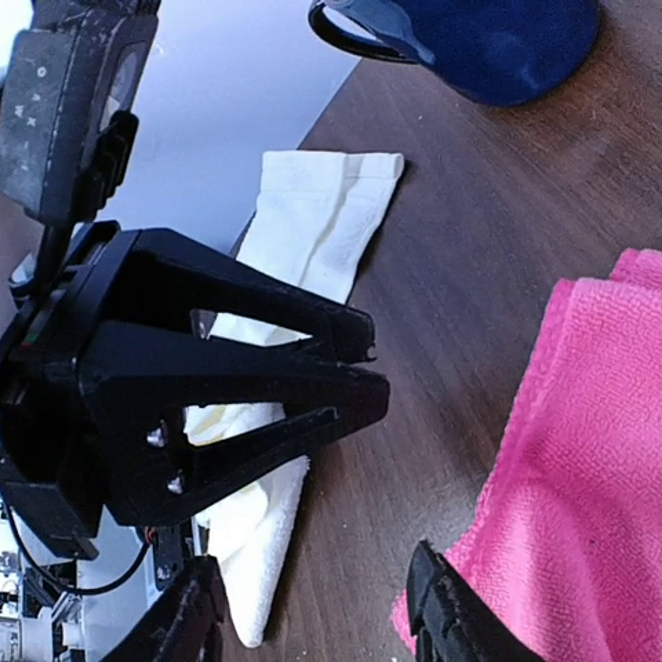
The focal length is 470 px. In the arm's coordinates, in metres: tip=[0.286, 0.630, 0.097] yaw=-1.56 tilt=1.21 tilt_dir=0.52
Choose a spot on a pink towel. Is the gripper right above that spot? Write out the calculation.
Pink towel: pixel (603, 541)
Where the gripper would land: (501, 564)
Gap right in the image ≈ 0.042 m
Gap up in the image ≈ 0.001 m
Image right, in the arm's axes = (cos(yaw), sin(yaw)) = (cos(-1.56), sin(-1.56)) = (0.011, -1.000)
Image up, in the arm's axes = (-sin(yaw), cos(yaw)) = (1.000, 0.011)
Move = gap right · image right + gap up · image up = 0.042 · (0.011, -1.000) + 0.001 · (1.000, 0.011) = (0.001, -0.042) m
Target = tip + move = (0.286, 0.630) + (0.001, -0.042) = (0.287, 0.588) m
Distance to move = √(0.001² + (-0.042)²) = 0.042 m
Lined up (within 0.02 m)? 0.042 ≥ 0.02, so no
